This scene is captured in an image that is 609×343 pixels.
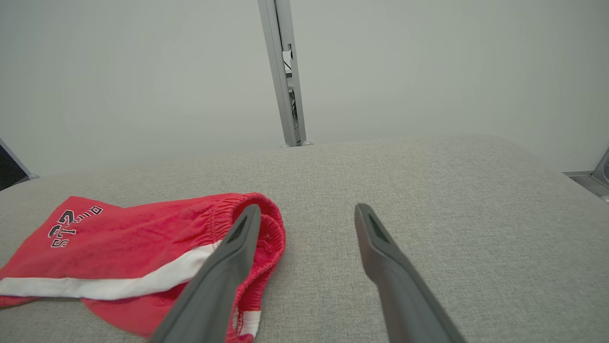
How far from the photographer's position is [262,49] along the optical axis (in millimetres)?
585

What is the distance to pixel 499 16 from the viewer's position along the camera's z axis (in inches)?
20.21

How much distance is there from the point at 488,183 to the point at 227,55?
2.043 feet

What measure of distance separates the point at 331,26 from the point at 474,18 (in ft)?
1.083

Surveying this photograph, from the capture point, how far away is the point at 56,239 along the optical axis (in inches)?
9.28

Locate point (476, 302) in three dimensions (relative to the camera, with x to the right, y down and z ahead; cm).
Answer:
(13.0, 8.4, 17.2)

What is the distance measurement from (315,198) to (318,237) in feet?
0.205

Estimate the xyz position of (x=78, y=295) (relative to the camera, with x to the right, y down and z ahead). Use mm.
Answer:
(-196, 92, 198)

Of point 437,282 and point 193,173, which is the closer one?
point 437,282

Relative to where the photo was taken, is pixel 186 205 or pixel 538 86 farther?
pixel 538 86

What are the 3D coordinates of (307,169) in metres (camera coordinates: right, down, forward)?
(0.005, -0.030, 0.349)

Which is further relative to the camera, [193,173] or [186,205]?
[193,173]

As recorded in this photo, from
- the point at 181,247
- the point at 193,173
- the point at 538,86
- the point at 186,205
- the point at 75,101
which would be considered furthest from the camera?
the point at 75,101

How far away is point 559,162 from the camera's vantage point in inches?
28.18

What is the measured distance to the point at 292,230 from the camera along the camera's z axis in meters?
0.247

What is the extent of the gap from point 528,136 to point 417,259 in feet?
2.534

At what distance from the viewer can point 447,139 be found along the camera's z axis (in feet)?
1.334

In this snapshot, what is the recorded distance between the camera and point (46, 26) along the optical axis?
556mm

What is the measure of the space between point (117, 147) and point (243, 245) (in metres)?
0.916

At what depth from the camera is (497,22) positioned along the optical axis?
522 mm

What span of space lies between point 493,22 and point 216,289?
775 mm

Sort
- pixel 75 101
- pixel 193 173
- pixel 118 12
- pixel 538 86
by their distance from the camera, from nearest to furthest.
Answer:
pixel 193 173 < pixel 118 12 < pixel 538 86 < pixel 75 101

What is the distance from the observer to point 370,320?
0.171 metres
